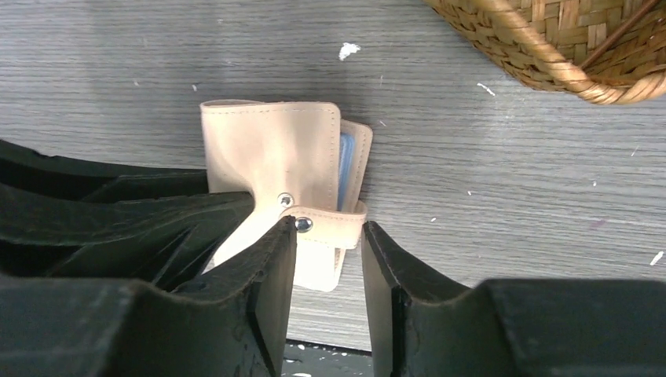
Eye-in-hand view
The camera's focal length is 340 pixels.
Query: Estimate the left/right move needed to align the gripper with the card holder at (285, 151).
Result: Something like 2.1 centimetres left.
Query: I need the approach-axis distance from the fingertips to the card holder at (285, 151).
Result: Estimated 3.5 centimetres.
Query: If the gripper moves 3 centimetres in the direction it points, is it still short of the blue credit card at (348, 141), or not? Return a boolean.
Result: True
